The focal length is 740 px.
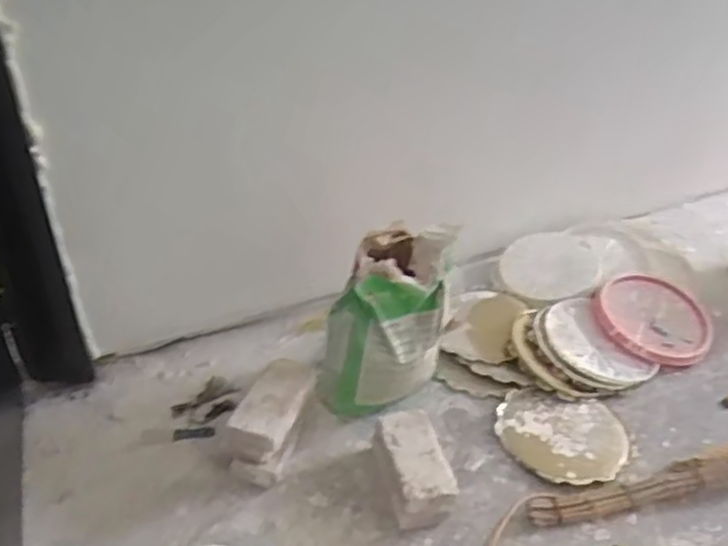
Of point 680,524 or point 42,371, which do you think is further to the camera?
point 42,371

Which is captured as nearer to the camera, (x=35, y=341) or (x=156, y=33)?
(x=156, y=33)

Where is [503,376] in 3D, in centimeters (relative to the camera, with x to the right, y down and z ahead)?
(35.3, 26.3, 190.4)

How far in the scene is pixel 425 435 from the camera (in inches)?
63.23

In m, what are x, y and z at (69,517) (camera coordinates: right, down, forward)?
(-0.616, 0.511, 1.531)

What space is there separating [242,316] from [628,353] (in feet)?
3.45

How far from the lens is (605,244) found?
224.5 centimetres

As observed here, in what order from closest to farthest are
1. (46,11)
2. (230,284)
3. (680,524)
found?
(46,11) < (680,524) < (230,284)

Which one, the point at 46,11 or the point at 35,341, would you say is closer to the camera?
the point at 46,11

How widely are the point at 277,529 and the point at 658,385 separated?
3.398 ft

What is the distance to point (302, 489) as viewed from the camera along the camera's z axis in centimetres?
164.2

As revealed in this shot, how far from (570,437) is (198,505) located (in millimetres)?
860

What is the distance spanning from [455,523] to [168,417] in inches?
28.83

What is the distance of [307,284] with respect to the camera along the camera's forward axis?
207.8cm

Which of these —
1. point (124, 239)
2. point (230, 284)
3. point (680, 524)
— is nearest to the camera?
point (680, 524)

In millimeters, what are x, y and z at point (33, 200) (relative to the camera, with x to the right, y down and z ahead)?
(-742, -163, 1640)

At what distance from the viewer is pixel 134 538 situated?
1.52m

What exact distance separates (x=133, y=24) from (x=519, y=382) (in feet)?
4.00

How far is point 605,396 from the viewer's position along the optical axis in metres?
1.88

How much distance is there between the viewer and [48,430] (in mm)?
1682

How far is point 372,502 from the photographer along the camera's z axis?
161.2cm

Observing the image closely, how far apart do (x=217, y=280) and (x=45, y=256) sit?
0.45 metres

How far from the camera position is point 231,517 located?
1.59m
